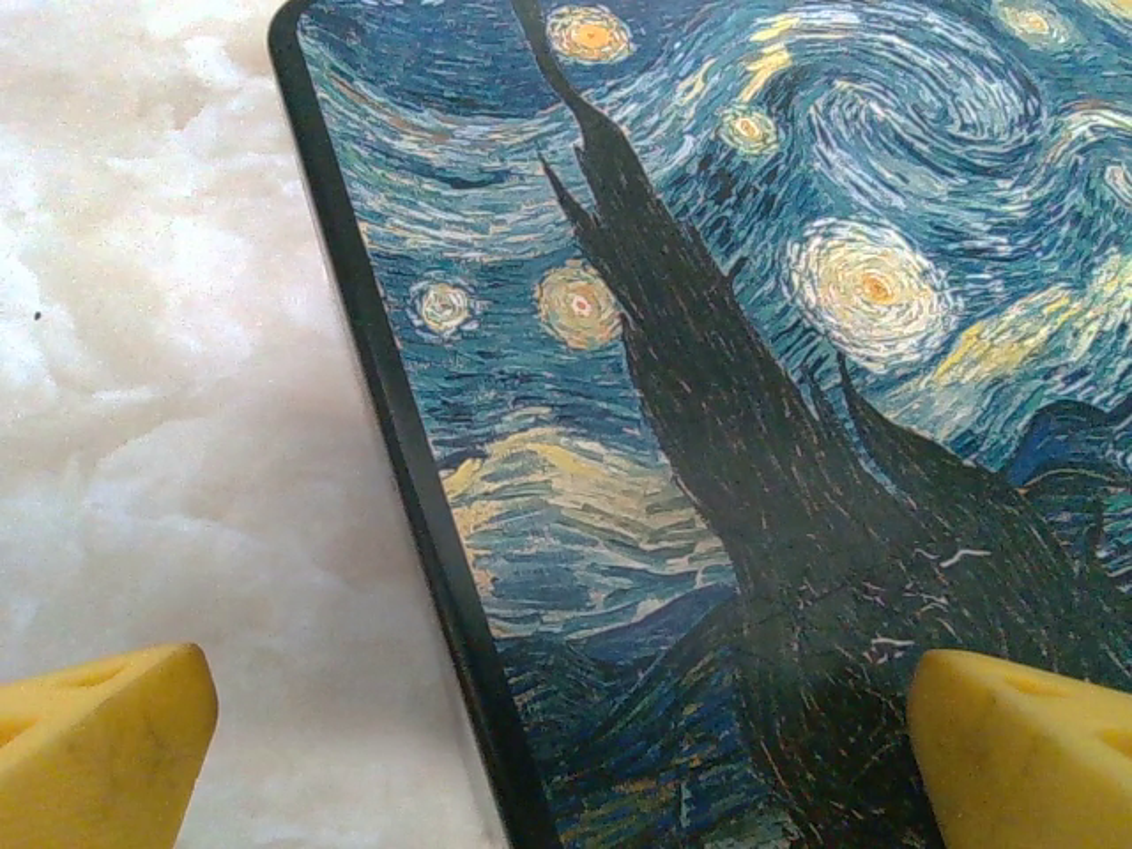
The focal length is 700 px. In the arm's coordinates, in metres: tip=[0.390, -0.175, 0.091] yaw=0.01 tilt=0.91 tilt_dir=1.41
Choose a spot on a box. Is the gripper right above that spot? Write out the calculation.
Box: pixel (708, 354)
Spot straight below the gripper: (560, 684)
Error right in the image ≈ 0.022 m
Error up in the image ≈ 0.049 m
Image right, in the arm's axes = (cos(yaw), sin(yaw)) = (cos(0.01), sin(0.01)) = (1.000, 0.010)
Image up, in the arm's axes = (-sin(yaw), cos(yaw)) = (-0.010, 1.000)
Move = error right * image right + error up * image up = 0.022 * (1.000, 0.010) + 0.049 * (-0.010, 1.000) = (0.022, 0.049) m
Target = tip + move = (0.390, -0.175) + (0.022, 0.049) = (0.412, -0.126) m
Distance to move = sqrt(0.022^2 + 0.049^2) = 0.054 m
Lined up (within 0.02 m)? 0.054 >= 0.02, so no
